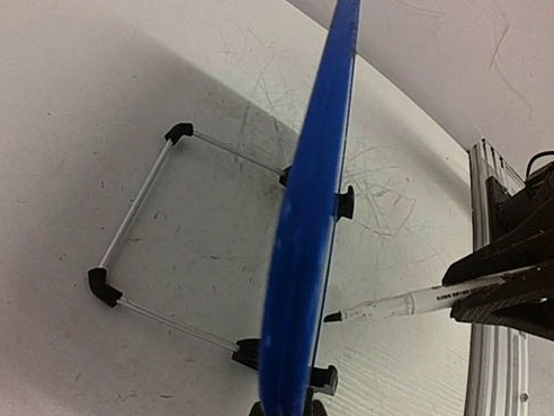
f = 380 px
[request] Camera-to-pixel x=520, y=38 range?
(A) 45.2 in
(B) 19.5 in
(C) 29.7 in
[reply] B
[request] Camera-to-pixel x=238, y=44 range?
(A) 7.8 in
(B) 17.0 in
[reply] B
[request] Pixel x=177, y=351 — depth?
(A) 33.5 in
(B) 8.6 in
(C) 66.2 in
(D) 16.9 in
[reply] B
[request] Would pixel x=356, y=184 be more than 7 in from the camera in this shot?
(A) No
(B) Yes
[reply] B
